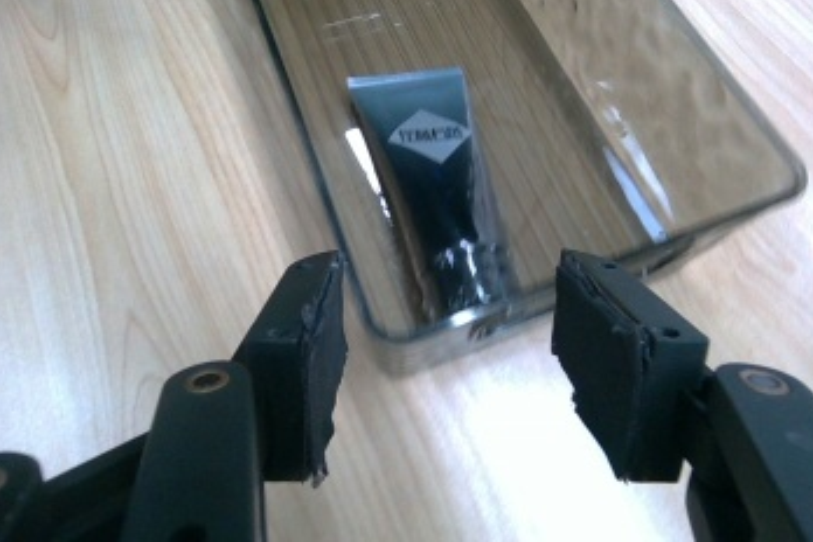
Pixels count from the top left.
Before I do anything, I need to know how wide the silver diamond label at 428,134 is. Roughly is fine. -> 3 cm
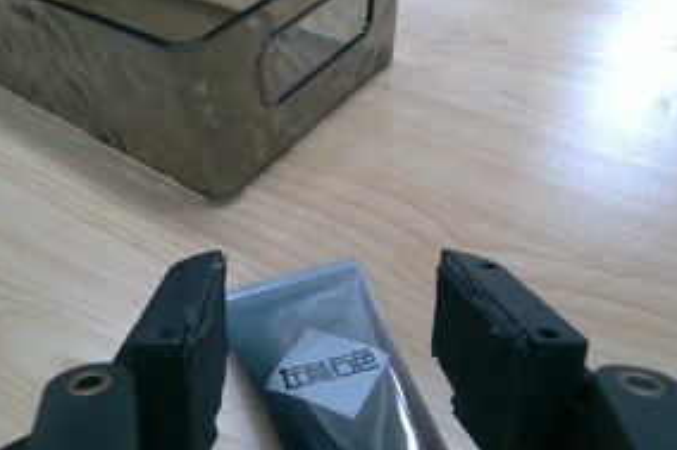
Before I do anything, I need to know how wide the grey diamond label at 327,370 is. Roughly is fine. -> 3 cm
